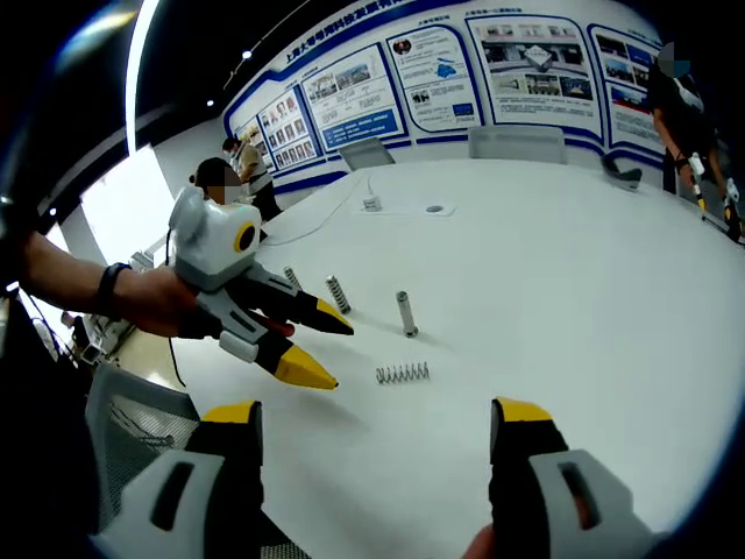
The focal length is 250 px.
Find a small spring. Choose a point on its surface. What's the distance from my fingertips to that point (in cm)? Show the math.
Where the fingertips would meet: at (384, 400), depth: about 12.5 cm
Small spring: at (417, 372), depth: about 23.5 cm
Ahead = object depth - fingertip depth = 23.5 - 12.5 = 11.0 cm
Right of the fingertips: about 3.6 cm
Down from the fingertips: about 2.3 cm
Straight-line distance = sqrt(ahead^2 + right^2 + down^2) = sqrt(11.0^2 + 3.6^2 + 2.3^2) = 11.8 cm
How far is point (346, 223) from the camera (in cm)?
61.2
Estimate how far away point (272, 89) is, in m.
2.288
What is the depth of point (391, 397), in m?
0.220
